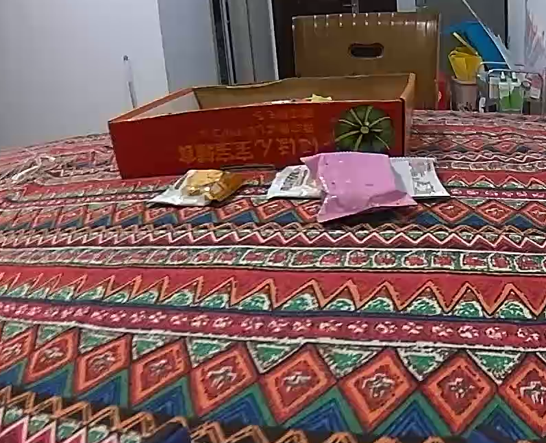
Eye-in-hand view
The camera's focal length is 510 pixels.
what is distance of the pink packet at x=361, y=183 to the camera
(a) 39.4 cm
(b) 78.1 cm
a
camera to the patterned cloth at x=330, y=295 distance pls
(a) 7.5 cm
(b) 28.6 cm
(c) 14.6 cm
(d) 56.1 cm
b
I wonder if the orange box at x=262, y=135 is further away from the camera than the point at x=111, y=51.
(a) No
(b) Yes
a
Compute the norm of the vector from the orange box at x=262, y=135 to the patterned cloth at x=330, y=295.
(a) 26.8 cm
(b) 12.5 cm
a
Measure how far the pink packet at x=361, y=183 and the point at x=111, y=51 are from each other.
(a) 163.2 cm
(b) 296.8 cm
b
